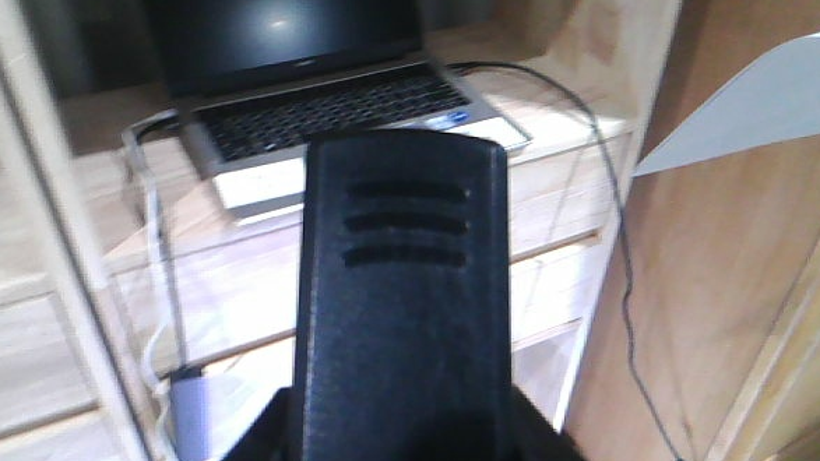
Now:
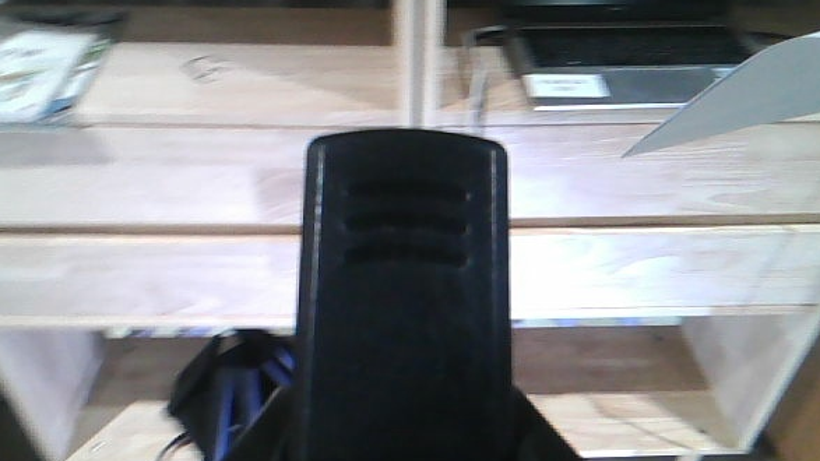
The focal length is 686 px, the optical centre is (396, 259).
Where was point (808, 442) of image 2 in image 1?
[604, 434]
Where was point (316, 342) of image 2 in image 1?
moved
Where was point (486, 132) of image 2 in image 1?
[180, 263]
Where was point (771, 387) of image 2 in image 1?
[561, 398]
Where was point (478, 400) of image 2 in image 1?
moved
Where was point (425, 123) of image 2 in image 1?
[93, 279]
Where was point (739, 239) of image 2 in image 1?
hidden
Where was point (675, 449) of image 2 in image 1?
out of view
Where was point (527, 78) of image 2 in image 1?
[217, 181]
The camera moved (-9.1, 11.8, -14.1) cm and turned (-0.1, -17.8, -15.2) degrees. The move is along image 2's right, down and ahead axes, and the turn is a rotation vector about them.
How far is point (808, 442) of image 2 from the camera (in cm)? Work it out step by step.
In image 1: (604, 434)
Lens distortion: small
Without the rotation = (604, 434) rotated by (0.1, 17.8, 15.2) degrees = (801, 545)
Shift in y = 545 - 442 = 103 px
Pixels from centre = 545 - 259 = 286 px
Depth = (focal length * move down - pixels from centre * move ahead) / shift = (686 * 11.8 - 286 * (-14.1)) / 103 = (8094.8 - (-4032.6)) / 103 = 12127.4 / 103 = 117.7 cm
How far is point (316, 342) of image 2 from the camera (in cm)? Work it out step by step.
In image 1: it moved, so can't triangulate
Depth by eye: about 10.1 cm
